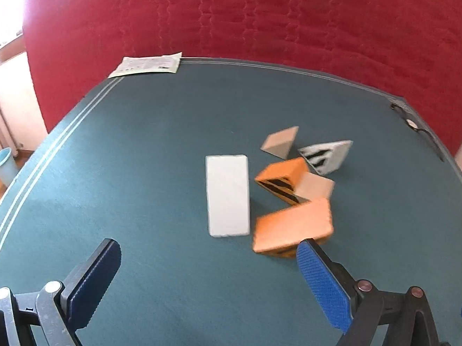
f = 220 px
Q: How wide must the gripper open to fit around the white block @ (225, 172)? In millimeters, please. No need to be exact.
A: 31
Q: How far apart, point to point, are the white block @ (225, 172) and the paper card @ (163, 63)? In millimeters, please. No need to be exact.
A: 360
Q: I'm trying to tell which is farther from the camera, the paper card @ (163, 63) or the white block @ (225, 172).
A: paper card
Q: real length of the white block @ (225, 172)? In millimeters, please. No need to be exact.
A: 60
